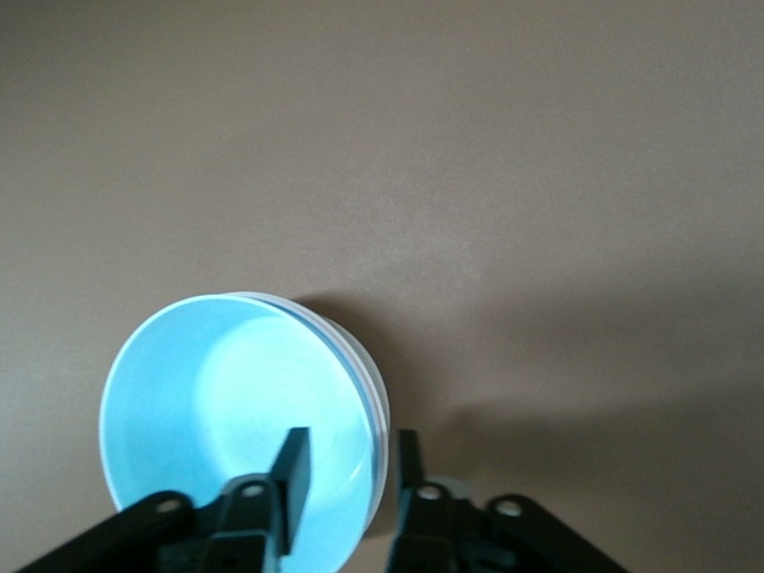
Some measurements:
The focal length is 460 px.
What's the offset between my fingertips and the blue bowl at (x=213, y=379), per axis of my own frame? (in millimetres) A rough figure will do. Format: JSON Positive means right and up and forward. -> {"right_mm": -70, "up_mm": 10, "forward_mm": 57}
